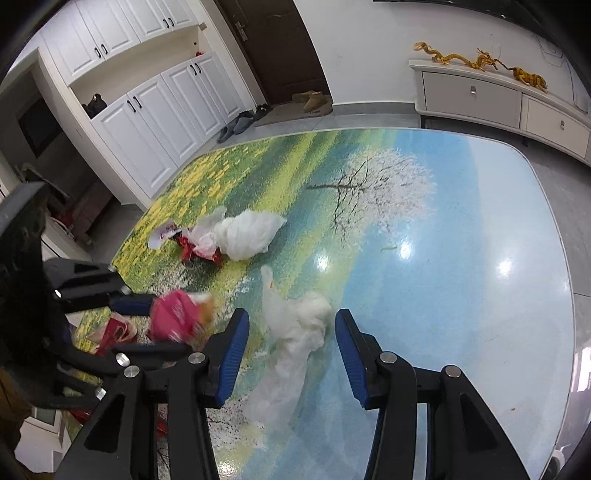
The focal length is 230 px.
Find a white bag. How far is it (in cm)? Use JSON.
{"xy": [245, 235], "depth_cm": 17.6}
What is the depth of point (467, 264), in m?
0.12
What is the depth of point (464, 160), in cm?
16.7
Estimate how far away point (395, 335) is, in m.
0.12
